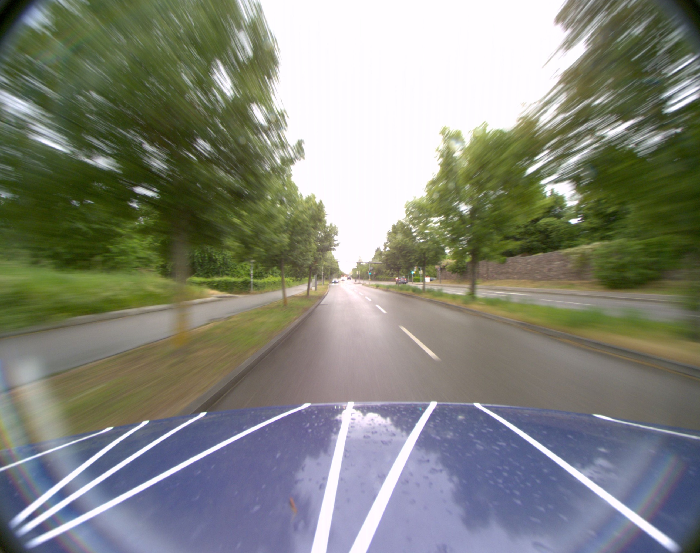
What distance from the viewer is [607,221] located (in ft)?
79.8

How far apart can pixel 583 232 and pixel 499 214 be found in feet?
75.2

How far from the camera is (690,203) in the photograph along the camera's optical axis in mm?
3960

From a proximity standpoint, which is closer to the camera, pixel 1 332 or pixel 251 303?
pixel 1 332

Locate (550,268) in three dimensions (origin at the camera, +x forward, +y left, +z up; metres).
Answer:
(24.76, -20.02, 1.05)

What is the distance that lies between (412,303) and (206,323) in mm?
10811

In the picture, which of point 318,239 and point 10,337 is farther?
point 318,239

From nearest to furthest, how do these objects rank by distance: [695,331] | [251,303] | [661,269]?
[695,331] → [251,303] → [661,269]

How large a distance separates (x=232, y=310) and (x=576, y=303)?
17452 millimetres

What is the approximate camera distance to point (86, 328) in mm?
7460

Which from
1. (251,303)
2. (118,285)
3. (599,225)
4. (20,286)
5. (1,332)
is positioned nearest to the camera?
(1,332)

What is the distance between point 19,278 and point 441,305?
15.8 meters

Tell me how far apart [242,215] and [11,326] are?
21.3 ft

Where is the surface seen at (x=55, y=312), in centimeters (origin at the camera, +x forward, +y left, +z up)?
(712, 858, -96)

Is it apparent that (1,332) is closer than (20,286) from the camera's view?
Yes

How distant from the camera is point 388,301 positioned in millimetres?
16058

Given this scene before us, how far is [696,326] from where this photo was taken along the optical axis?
4499mm

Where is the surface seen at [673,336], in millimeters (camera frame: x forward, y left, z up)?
(5380, -7055, -1250)

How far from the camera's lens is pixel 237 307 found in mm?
13145

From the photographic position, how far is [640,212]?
422 centimetres

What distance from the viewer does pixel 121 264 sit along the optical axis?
19063 mm

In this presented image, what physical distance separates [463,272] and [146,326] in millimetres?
40564

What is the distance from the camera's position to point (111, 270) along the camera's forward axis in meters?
20.5
